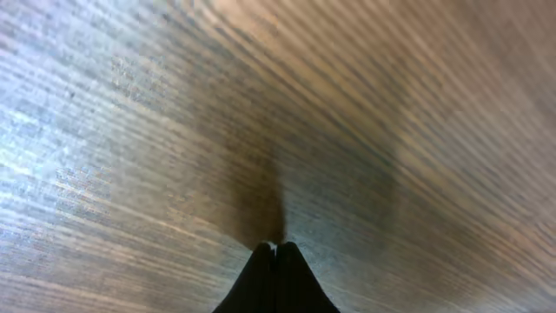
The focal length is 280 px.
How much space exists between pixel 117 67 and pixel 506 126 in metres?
0.130

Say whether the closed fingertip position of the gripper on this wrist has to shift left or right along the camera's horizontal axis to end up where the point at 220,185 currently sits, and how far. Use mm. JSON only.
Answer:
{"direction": "left", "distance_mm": 17}

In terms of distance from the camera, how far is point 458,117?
9.8cm

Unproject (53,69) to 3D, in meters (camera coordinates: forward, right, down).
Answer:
(0.069, -0.055, -0.022)

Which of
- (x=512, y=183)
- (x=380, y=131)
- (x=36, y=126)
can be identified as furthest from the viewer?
(x=512, y=183)

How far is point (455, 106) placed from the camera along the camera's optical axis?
96mm

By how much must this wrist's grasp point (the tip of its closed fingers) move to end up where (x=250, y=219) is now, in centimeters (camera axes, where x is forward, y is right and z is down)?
(0.1, -0.9, -1.3)

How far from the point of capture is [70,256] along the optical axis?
0.088 meters

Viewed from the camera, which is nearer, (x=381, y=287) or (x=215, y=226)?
(x=215, y=226)

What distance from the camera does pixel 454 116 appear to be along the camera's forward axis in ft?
0.320

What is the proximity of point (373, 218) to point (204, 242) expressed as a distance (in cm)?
6.2

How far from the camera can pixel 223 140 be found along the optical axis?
84 mm

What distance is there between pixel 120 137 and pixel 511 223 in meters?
0.158

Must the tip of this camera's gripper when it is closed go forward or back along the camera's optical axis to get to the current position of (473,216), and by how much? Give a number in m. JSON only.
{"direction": "forward", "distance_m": 0.023}

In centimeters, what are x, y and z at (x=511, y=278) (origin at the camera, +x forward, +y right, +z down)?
(14.0, 11.6, 6.1)

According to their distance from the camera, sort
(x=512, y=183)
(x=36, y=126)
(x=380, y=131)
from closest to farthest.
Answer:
(x=36, y=126) → (x=380, y=131) → (x=512, y=183)

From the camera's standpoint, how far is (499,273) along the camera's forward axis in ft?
0.447

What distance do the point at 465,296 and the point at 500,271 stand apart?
2.1cm

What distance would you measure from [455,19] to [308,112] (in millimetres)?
53

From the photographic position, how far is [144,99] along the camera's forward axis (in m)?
0.075

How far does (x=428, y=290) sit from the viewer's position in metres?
0.130

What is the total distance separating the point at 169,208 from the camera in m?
0.088

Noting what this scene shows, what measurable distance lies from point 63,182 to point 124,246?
0.088 ft

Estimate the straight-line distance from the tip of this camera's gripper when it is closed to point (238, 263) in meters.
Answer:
0.016

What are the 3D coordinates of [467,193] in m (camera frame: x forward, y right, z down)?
(0.112, 0.076, 0.014)

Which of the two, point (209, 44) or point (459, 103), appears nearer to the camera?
point (209, 44)
